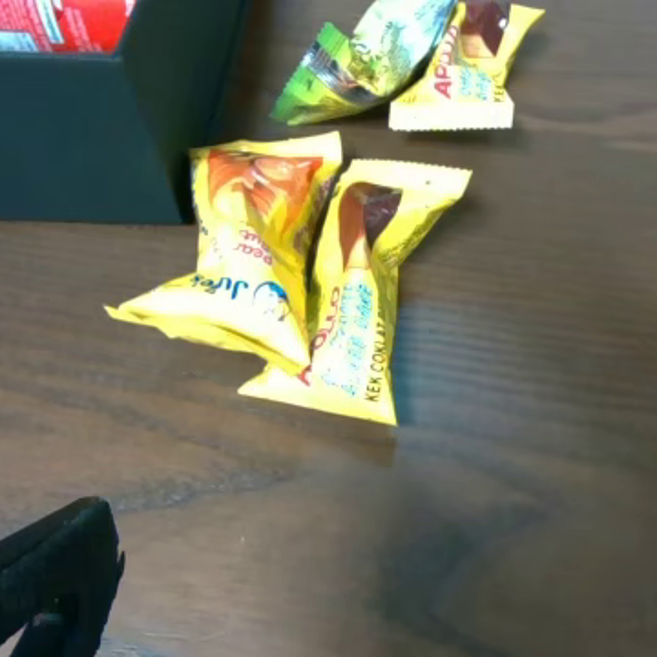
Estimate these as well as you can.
Quick one: tapping the can seen at (68, 26) to move it farther from the green packet seen at (356, 70). right or left side, as seen in the image?
=> right
If you reflected this image in a mirror held along its side edge, would the reflection show the can seen at (68, 26) to the right or left of the green packet seen at (356, 70)?
=> right
